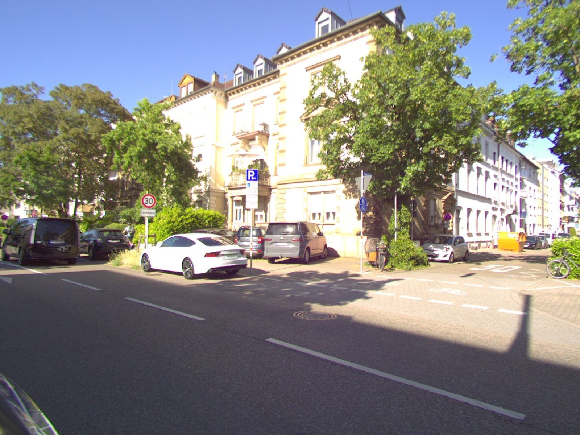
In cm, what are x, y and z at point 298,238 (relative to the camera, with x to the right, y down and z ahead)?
(36, 87, 1545)

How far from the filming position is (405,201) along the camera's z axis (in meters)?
16.2

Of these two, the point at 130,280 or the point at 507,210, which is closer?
the point at 130,280

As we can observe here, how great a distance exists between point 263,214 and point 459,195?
16470 millimetres

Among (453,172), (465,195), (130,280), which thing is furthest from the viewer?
(465,195)

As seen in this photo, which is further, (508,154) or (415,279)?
(508,154)

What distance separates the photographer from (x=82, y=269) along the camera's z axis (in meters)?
15.0

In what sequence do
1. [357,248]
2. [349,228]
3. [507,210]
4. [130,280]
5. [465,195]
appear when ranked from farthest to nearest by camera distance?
1. [507,210]
2. [465,195]
3. [349,228]
4. [357,248]
5. [130,280]

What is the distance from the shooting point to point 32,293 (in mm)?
8668

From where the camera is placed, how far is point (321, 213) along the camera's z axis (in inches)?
874

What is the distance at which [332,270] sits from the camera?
14.7 metres

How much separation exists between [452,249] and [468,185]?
15971 millimetres

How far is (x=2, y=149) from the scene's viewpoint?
30502mm

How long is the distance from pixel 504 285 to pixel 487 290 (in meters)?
1.80

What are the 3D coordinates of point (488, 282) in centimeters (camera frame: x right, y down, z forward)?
(670, 211, 1194)

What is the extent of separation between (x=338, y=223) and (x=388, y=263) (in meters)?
6.19

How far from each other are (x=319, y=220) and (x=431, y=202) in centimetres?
899

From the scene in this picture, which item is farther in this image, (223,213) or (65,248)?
(223,213)

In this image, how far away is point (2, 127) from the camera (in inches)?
1159

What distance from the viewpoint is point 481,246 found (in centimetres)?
3428

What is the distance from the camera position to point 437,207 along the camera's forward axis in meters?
26.4

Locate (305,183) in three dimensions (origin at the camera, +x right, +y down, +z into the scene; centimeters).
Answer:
(97, -212, 2293)

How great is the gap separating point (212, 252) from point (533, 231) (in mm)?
61832
